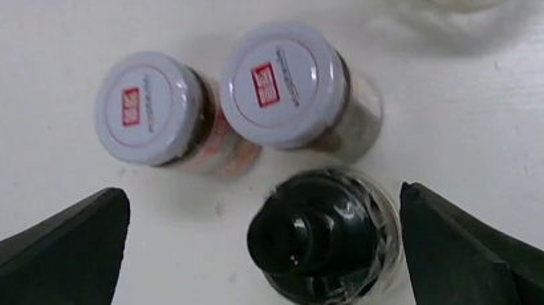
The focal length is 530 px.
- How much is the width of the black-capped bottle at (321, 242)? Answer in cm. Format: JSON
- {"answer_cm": 5.8}
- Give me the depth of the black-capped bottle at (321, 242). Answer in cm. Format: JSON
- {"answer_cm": 19.2}
